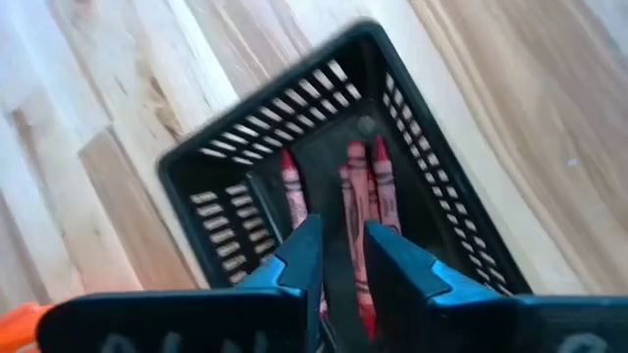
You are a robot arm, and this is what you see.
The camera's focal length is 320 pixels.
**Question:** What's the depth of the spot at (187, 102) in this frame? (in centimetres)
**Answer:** Approximately 20.1cm.

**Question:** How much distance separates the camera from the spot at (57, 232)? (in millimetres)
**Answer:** Approximately 241mm.

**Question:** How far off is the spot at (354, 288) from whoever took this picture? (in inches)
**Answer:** Approximately 6.8in.

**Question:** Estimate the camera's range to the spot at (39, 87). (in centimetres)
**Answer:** Approximately 23.9cm.

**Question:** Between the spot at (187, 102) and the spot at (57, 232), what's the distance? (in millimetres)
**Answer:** Approximately 154mm.

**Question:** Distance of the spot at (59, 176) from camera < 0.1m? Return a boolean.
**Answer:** False

